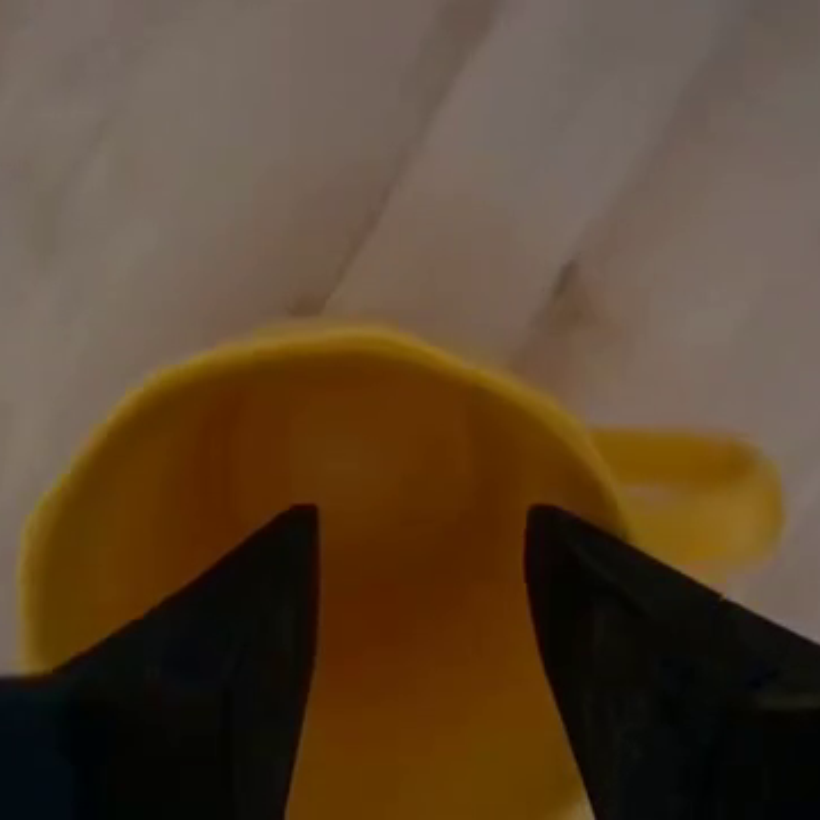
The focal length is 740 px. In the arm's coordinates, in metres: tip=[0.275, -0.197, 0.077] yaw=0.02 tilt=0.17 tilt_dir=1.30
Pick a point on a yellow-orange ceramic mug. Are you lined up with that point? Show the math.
Yellow-orange ceramic mug: at (340, 420)
Spot straight below the gripper: (396, 442)
Offset right in the image ≈ -0.014 m
Offset up in the image ≈ 0.005 m
Image right, in the arm's axes = (cos(yaw), sin(yaw)) = (cos(0.02), sin(0.02)) = (1.000, 0.020)
Image up, in the arm's axes = (-sin(yaw), cos(yaw)) = (-0.020, 1.000)
Move = offset right × image right + offset up × image up = -0.014 × (1.000, 0.020) + 0.005 × (-0.020, 1.000) = (-0.014, 0.005) m
New position = tip + move = (0.275, -0.197) + (-0.014, 0.005) = (0.261, -0.192) m
Length of the move = √((-0.014)² + 0.005²) = 0.015 m
Lined up (within 0.02 m)? 0.015 < 0.02, so yes
